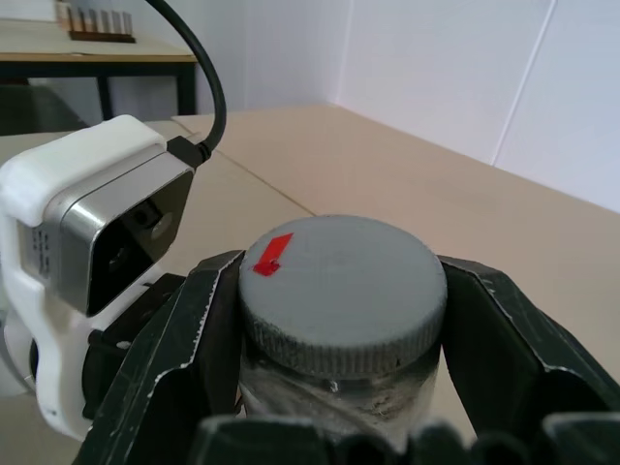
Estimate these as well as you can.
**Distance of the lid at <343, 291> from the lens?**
8.1 cm.

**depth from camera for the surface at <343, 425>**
7.8 cm.

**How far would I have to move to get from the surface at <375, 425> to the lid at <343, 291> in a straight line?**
2.9 cm.

